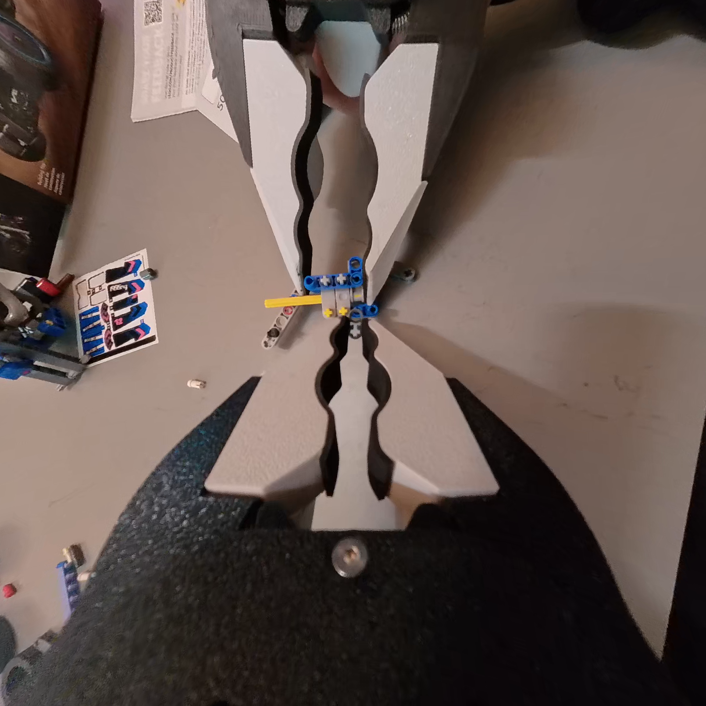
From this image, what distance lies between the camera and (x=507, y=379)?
15.7 centimetres

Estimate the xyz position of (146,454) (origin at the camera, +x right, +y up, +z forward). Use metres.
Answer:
(-0.153, -0.076, 0.220)

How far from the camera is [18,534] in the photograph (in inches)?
9.87

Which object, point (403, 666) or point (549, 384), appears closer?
point (403, 666)

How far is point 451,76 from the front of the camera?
0.104 m

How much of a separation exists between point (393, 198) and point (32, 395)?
1.130 ft

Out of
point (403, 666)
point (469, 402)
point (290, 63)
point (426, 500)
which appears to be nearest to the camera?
point (403, 666)

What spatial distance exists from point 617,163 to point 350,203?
142mm

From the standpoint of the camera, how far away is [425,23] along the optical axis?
3.85 inches

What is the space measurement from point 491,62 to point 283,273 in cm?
17.4

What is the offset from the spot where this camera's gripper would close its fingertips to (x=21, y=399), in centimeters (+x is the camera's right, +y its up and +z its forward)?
(-29.7, -5.6, 11.2)

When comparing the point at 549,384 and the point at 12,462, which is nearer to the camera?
the point at 549,384

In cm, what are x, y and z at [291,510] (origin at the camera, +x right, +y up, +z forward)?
(-1.5, -3.7, 7.0)

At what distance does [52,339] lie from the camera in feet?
0.769

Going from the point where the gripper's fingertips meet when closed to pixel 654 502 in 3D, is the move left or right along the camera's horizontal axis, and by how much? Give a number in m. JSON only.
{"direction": "right", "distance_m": 0.137}

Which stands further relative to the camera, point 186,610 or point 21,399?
point 21,399

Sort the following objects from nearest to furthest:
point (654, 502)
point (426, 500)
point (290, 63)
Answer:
point (426, 500), point (290, 63), point (654, 502)

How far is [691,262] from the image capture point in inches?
5.44

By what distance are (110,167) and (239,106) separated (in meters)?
0.225

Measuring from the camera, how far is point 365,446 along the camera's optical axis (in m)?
0.175

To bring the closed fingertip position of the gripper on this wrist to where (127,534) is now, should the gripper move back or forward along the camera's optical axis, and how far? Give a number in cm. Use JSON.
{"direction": "back", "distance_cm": 9.6}

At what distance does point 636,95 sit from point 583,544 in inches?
8.50

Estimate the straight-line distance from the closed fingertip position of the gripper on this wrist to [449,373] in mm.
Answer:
61

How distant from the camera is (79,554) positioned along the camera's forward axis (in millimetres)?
227

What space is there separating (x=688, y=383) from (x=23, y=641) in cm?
48.4

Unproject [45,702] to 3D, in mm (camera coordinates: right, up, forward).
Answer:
(-40, -46, 39)

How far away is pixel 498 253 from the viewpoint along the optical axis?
163mm
